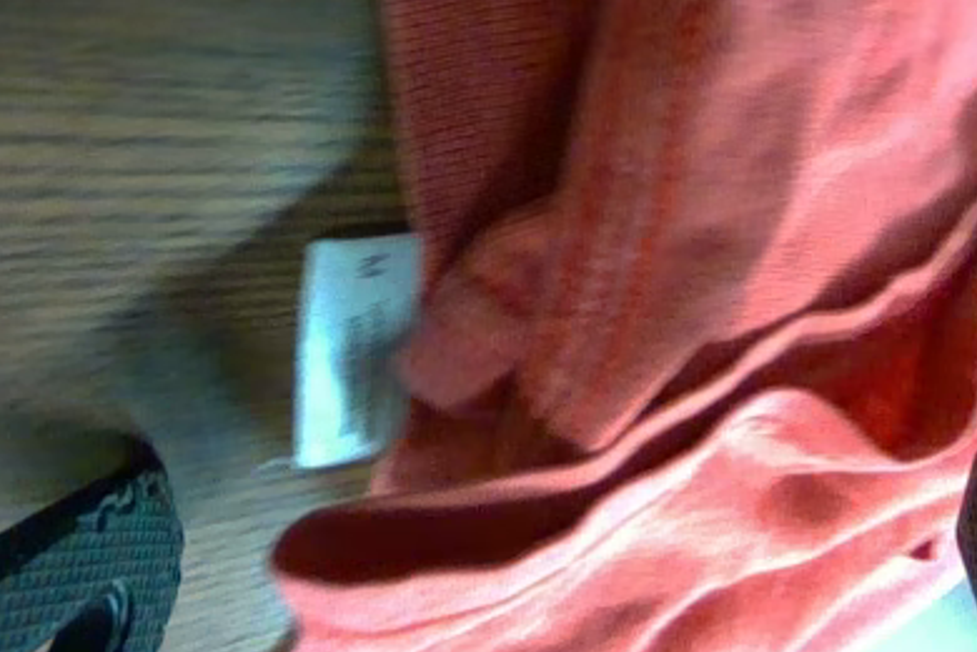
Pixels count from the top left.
Teleop here, how wide is the small white label so I can set the jaws? 12 millimetres
